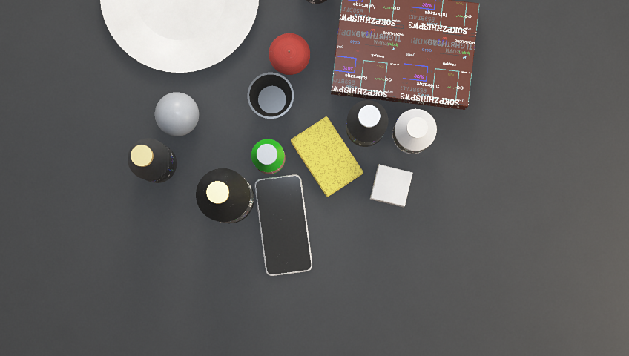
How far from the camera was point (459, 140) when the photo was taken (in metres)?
2.663

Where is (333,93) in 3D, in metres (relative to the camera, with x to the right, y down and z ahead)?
(0.029, -0.128, 2.639)

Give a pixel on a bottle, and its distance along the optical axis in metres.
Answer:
(268,156), 2.543 metres

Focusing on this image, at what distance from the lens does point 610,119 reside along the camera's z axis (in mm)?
2663

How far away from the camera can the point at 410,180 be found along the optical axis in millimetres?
2609

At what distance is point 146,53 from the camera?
2.655 metres

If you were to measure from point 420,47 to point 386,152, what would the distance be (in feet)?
0.564

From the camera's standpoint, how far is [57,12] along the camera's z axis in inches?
105.28

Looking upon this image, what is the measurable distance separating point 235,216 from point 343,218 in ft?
0.806

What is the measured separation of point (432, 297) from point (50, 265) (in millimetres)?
583

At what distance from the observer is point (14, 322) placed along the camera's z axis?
8.712 feet

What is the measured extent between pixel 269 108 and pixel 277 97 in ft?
0.069

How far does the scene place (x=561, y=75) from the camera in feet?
8.748

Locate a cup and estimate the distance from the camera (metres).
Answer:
(270, 95), 2.663 metres

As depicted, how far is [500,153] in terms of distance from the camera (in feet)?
8.734

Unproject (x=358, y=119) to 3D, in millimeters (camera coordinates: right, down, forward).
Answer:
(62, -82, 2462)
